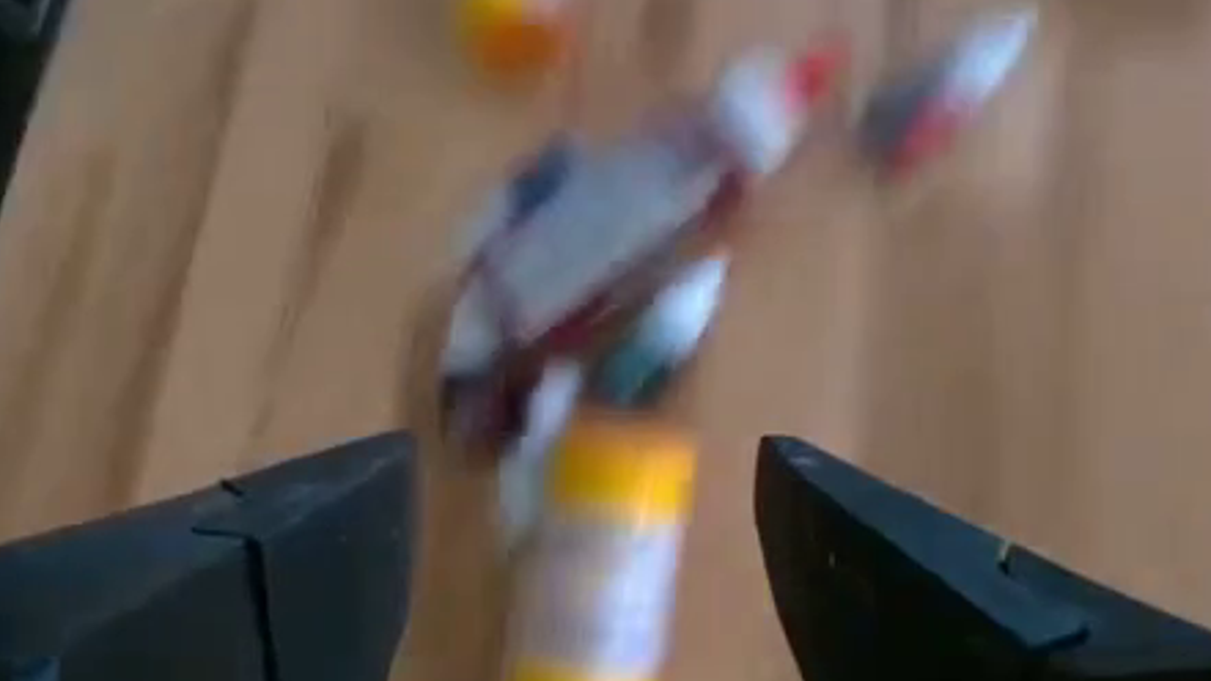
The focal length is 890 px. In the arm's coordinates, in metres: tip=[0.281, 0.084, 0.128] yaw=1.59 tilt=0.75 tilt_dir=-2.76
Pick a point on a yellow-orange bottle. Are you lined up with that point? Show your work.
Yellow-orange bottle: at (580, 591)
Going straight down, the gripper lands at: (724, 550)
Offset right in the image: about -0.031 m
Offset up in the image: about -0.011 m
Image right, in the arm's axes = (cos(yaw), sin(yaw)) = (cos(1.59), sin(1.59)) = (-0.019, 1.000)
Image up, in the arm's axes = (-sin(yaw), cos(yaw)) = (-1.000, -0.019)
Move = offset right * image right + offset up * image up = -0.031 * (-0.019, 1.000) + (-0.011) * (-1.000, -0.019) = (0.012, -0.031) m
Target = tip + move = (0.281, 0.084) + (0.012, -0.031) = (0.293, 0.053) m
Distance to move = sqrt(0.012^2 + (-0.031)^2) = 0.033 m
Lined up (within 0.02 m)? 0.033 >= 0.02, so no
